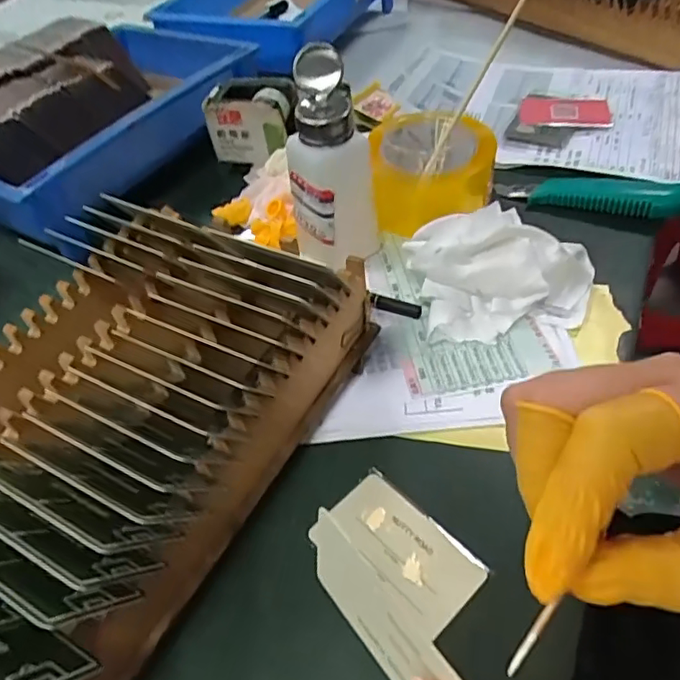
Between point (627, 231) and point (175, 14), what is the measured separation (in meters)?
0.540

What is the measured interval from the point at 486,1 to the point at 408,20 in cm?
10.1

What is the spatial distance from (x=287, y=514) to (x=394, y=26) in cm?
67.2

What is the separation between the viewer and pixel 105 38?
559mm

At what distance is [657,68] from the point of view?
24.04 inches

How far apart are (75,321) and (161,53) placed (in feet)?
1.358

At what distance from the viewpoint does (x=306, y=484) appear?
1.105 ft

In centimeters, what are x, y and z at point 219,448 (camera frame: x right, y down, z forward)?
(-6.5, 5.8, 30.8)

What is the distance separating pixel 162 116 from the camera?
0.498 metres

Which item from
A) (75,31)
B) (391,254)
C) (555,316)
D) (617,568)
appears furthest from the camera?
(75,31)

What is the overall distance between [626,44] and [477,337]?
462mm

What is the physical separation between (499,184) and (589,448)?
0.415 m

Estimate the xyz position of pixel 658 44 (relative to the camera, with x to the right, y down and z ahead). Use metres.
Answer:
(0.340, -0.316, 0.608)

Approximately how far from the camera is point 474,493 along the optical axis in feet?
1.072

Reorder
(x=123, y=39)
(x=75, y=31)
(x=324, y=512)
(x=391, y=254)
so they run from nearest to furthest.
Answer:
1. (x=324, y=512)
2. (x=391, y=254)
3. (x=75, y=31)
4. (x=123, y=39)

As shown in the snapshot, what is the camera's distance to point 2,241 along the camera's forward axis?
515 millimetres

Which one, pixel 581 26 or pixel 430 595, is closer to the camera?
pixel 430 595

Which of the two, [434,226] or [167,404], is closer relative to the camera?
[167,404]

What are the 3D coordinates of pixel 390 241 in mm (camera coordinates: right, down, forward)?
(43, -83, 480)

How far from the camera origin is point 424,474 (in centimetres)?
33.8

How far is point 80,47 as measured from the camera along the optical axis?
0.539 meters

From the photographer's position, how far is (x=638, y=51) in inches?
24.71

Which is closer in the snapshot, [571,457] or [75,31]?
[571,457]
